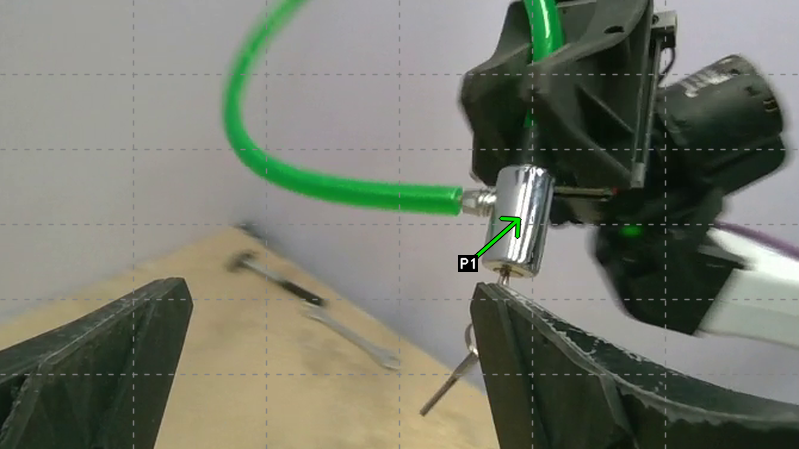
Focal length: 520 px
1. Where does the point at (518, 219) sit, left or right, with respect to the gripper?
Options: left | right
right
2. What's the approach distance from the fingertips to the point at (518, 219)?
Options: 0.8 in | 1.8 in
1.8 in
